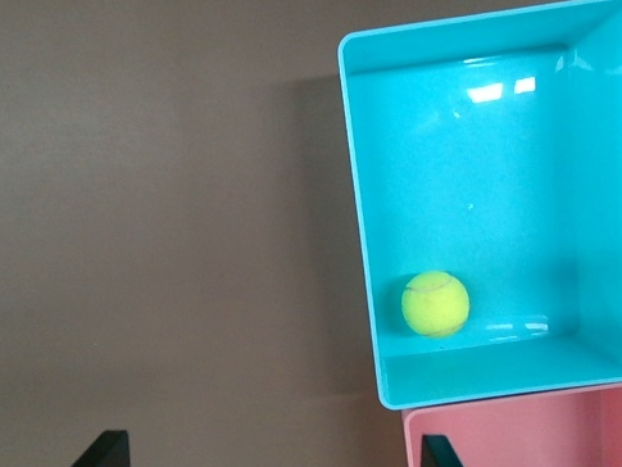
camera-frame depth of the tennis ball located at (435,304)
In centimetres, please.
about 47.2 centimetres
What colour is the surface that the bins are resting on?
The surface is a greyish brown.
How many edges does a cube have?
A cube has twelve edges.
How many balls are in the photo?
One ball
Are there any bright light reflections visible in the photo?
Yes, there are bright white reflections on the shiny plastic inside the larger visible bin.
